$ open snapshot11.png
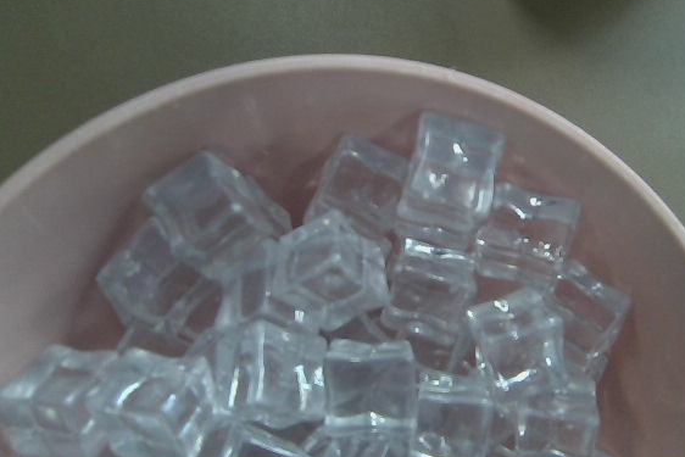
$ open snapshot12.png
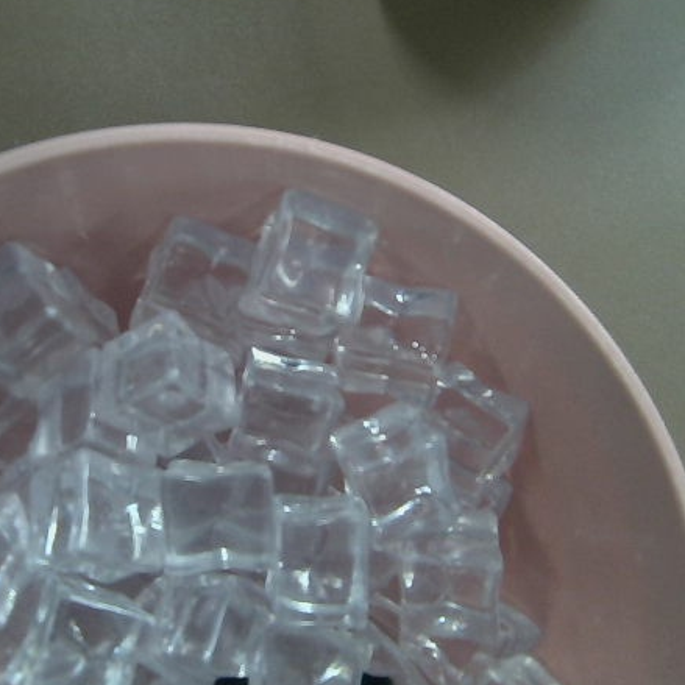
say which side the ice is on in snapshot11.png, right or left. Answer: right
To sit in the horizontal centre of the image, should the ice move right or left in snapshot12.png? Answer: right
